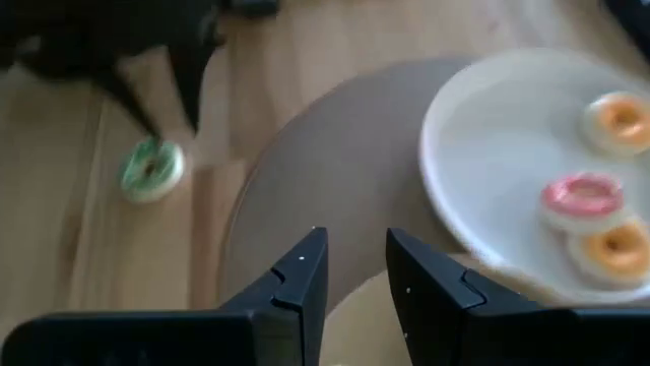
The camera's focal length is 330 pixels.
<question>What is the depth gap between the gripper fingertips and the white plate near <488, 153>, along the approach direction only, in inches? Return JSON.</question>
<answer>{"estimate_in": 6.0}</answer>
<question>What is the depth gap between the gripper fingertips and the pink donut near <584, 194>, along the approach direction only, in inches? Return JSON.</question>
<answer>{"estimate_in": 3.8}</answer>
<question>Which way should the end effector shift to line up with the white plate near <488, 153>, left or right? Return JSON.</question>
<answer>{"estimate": "right"}</answer>
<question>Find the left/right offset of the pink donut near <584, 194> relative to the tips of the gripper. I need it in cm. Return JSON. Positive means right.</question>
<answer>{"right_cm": 15.0}</answer>
